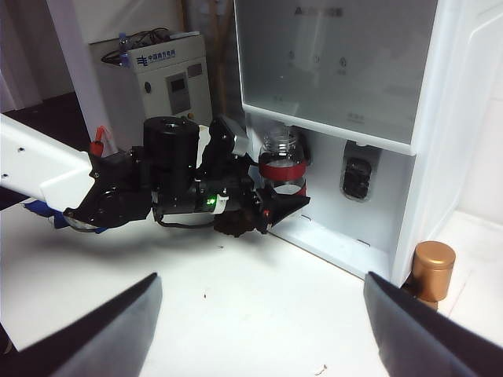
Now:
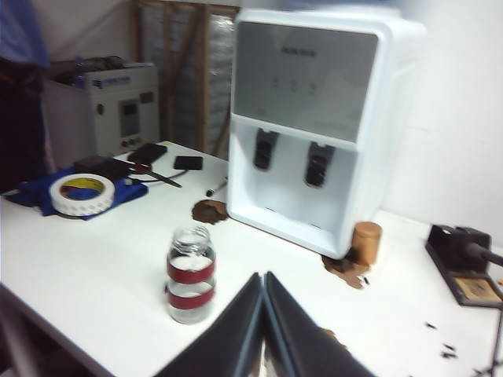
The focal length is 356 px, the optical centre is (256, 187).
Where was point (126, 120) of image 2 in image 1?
[176, 96]
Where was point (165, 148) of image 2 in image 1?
[197, 136]
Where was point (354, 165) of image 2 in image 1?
[409, 174]
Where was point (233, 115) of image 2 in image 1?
[244, 105]
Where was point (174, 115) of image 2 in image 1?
[225, 85]
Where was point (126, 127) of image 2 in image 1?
[177, 103]
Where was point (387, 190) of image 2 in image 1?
[467, 184]
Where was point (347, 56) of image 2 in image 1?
[393, 11]
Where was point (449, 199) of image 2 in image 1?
out of view
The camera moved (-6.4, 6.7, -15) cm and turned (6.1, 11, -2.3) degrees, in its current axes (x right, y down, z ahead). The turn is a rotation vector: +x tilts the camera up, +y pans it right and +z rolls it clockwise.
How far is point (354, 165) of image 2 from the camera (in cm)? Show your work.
Same point in image 1: (409, 174)
Lens distortion: small
With the camera's turn undone = (409, 174) rotated by (-6.1, -11, 2.3) degrees = (333, 216)
Shift in y = 216 - 165 = 51 px
Pixels from centre = 216 - 187 = 29 px
Depth = (focal length · move down - pixels from centre · move ahead) / shift = (356 · 6.7 - 29 · (-15)) / 51 = (2385.2 - (-435)) / 51 = 2820.2 / 51 = 55.3 cm
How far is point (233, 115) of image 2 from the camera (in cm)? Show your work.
Same point in image 1: (244, 105)
Lens distortion: small
With the camera's turn undone = (244, 105) rotated by (-6.1, -11, 2.3) degrees = (178, 141)
Shift in x = 178 - 233 = -55 px
Pixels from centre = 178 - 256 = -78 px
Depth = (focal length · move right - pixels from centre · move ahead) / shift = (356 · (-6.4) - (-78) · (-15)) / (-55) = (-2278.4 - 1170) / (-55) = -3448.4 / (-55) = 62.7 cm
